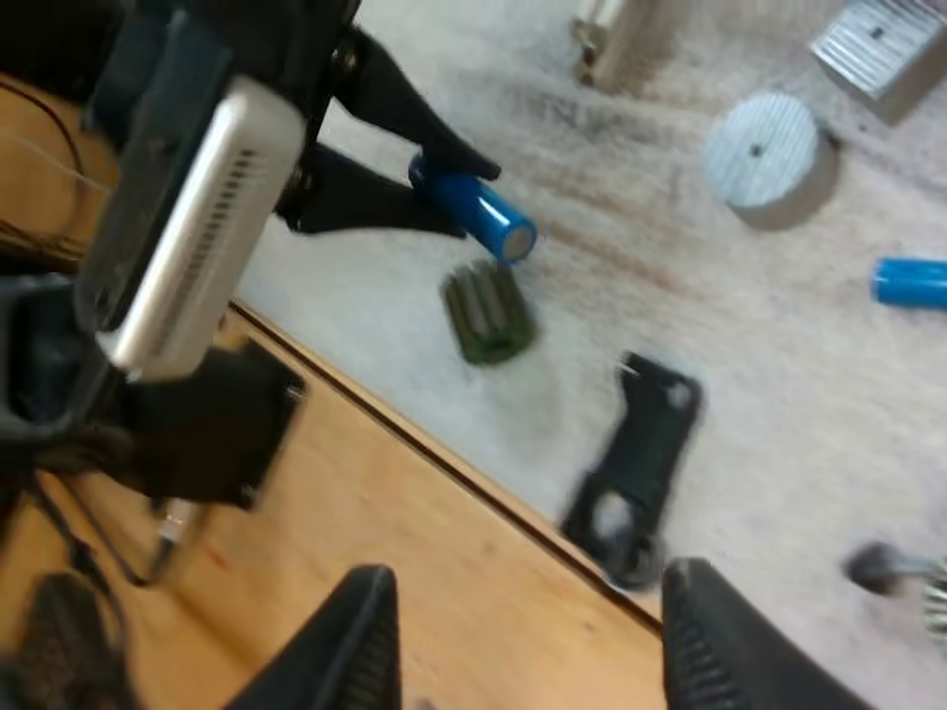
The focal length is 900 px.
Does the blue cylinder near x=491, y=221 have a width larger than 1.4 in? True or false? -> false
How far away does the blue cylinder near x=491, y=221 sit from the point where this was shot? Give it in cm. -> around 32 cm
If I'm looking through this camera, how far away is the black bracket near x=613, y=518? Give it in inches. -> around 16 in
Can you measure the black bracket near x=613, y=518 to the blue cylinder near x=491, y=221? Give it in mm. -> around 163 mm
